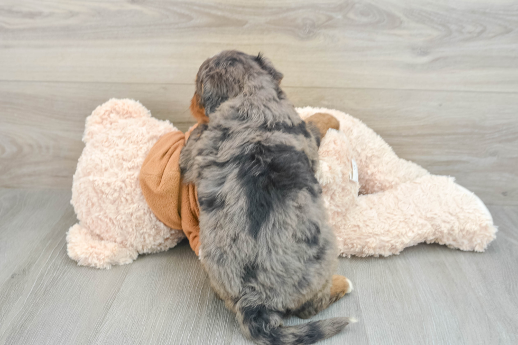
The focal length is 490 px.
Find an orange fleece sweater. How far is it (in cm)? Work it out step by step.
Location: (171, 187)
Endpoints: (158, 140), (196, 254)
Apparent size = sqrt((196 - 158)**2 + (254 - 140)**2) = 120 px
True size ~ 13.3 cm
Depth = focal length * true size / apparent size = 490 * 13.3 / 120 = 54.3 cm
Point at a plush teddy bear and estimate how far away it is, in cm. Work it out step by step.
Location: (171, 204)
Endpoints: (73, 182), (485, 207)
Apparent size = sqrt((485 - 73)**2 + (207 - 182)**2) = 413 px
True size ~ 48.5 cm
Depth = focal length * true size / apparent size = 490 * 48.5 / 413 = 57.5 cm
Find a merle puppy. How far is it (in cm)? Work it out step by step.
Location: (260, 203)
Endpoints: (227, 53), (294, 342)
Apparent size = sqrt((294 - 227)**2 + (342 - 53)**2) = 297 px
True size ~ 27.9 cm
Depth = focal length * true size / apparent size = 490 * 27.9 / 297 = 46.0 cm
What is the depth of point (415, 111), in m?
0.648
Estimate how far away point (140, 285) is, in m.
0.544
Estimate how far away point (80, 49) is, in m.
0.633
